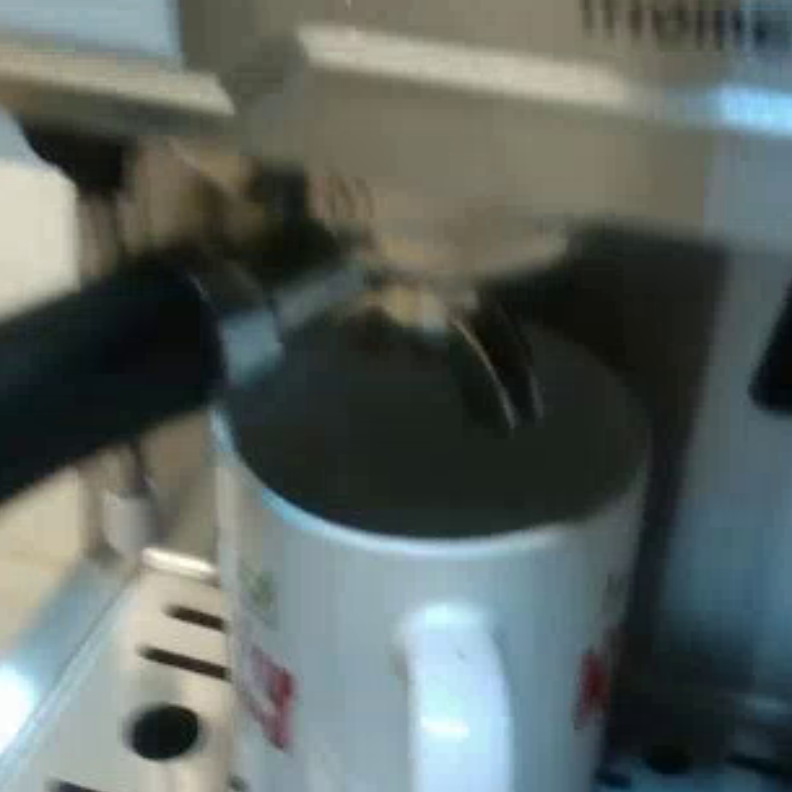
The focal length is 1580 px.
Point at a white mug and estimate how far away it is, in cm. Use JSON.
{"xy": [424, 616], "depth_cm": 27.4}
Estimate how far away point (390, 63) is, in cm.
19.0
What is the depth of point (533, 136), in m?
0.189
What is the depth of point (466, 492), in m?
0.279
